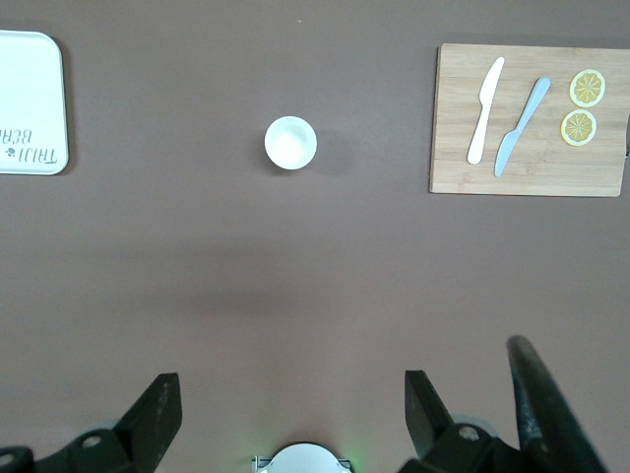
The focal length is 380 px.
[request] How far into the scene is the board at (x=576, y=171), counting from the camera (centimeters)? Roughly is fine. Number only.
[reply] 65
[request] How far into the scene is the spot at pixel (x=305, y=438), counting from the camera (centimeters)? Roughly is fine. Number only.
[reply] 72
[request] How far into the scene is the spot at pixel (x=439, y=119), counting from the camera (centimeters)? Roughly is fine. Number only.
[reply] 63
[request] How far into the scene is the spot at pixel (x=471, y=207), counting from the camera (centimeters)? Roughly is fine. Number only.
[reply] 66
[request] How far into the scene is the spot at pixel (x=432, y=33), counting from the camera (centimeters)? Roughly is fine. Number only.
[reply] 62
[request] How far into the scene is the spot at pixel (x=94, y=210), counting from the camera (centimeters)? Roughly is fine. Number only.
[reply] 65
